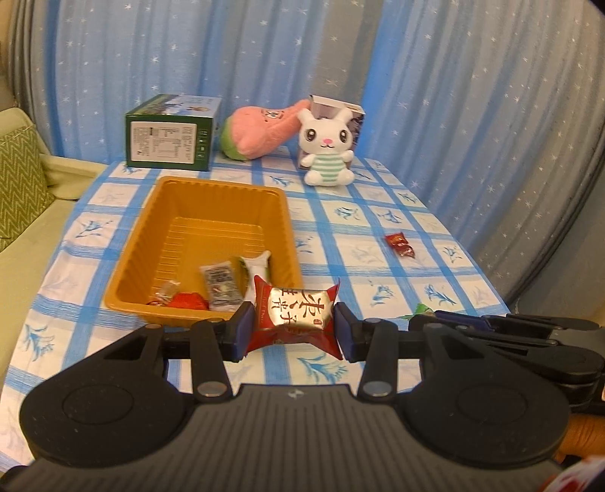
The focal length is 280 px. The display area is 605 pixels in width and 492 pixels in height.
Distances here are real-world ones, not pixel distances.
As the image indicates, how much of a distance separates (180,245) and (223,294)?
13.3 centimetres

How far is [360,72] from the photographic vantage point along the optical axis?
29.05 inches

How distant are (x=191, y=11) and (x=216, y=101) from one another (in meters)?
0.369

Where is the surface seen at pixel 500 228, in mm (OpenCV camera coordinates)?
(969, -50, 1073)

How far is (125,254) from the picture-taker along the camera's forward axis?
0.286 meters

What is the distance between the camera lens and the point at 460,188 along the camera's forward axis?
0.959 meters

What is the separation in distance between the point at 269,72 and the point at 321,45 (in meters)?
0.205

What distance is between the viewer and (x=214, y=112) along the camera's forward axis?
0.580 metres

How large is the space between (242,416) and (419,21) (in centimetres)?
101.6

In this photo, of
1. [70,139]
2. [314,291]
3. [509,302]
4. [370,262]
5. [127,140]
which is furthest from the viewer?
[509,302]

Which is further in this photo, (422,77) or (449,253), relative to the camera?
(422,77)

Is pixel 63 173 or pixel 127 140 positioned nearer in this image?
pixel 127 140

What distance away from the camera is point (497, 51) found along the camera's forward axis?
58.9 cm

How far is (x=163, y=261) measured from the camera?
0.375 m

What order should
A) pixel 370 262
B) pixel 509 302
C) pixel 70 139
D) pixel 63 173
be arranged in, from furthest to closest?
pixel 509 302 > pixel 70 139 > pixel 63 173 > pixel 370 262

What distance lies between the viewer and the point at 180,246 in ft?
1.342

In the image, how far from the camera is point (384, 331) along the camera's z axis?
92 mm

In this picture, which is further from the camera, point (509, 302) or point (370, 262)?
point (509, 302)

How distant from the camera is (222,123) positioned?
0.690 meters

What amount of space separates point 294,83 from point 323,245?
24.67 inches

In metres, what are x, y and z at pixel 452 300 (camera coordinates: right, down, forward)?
(0.279, 0.108, 0.436)

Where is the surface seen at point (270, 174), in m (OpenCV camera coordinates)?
(-0.057, -0.152, 0.652)

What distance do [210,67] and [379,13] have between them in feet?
1.890
